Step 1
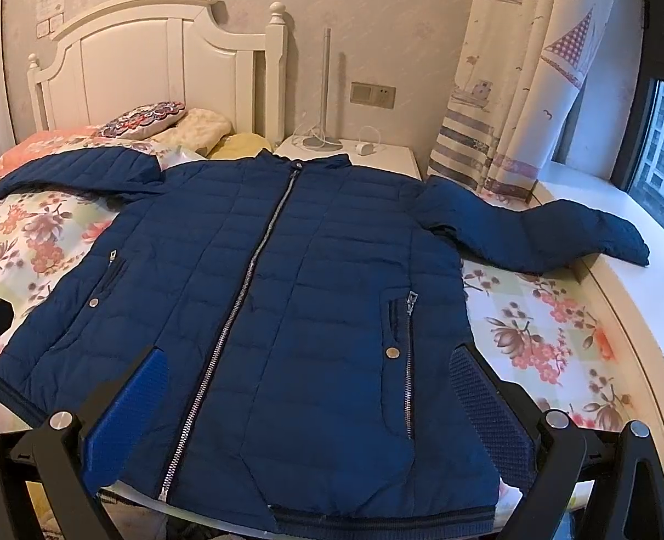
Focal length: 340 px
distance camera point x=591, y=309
0.401 meters

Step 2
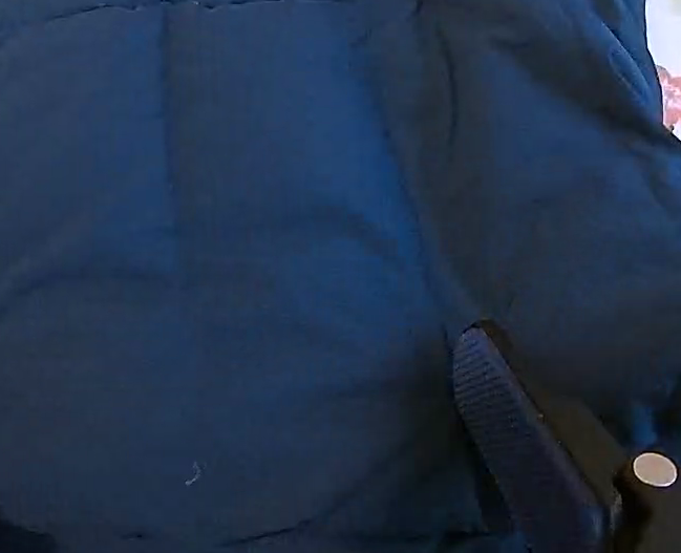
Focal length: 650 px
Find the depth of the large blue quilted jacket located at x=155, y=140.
0.128 meters

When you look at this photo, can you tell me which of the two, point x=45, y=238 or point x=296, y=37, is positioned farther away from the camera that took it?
Point x=296, y=37

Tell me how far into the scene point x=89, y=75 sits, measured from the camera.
0.134 meters

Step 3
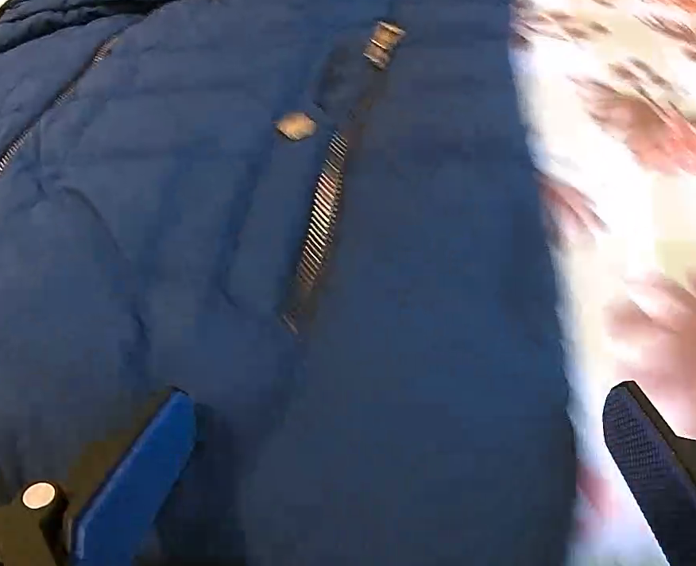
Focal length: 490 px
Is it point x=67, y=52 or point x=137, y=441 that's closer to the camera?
Point x=137, y=441

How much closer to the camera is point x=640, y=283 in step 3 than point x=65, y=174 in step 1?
0.354 meters

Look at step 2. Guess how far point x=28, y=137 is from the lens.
0.125 meters

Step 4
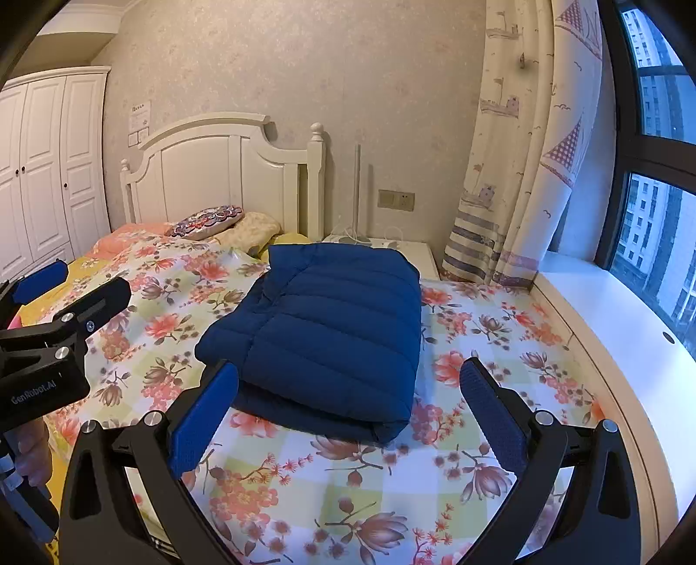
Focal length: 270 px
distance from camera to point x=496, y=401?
0.076 meters

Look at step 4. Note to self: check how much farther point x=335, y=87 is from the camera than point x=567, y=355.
0.633 meters

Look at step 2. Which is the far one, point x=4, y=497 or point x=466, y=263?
Point x=466, y=263

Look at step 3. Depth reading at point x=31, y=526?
0.061 meters

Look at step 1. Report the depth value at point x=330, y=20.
1.046 meters

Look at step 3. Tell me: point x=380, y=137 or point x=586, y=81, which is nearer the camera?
Point x=380, y=137

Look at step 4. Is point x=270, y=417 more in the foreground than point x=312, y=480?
Nope

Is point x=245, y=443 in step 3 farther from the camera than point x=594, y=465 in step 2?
Yep

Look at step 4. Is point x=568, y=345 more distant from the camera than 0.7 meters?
Nope

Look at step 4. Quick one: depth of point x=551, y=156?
0.418 meters

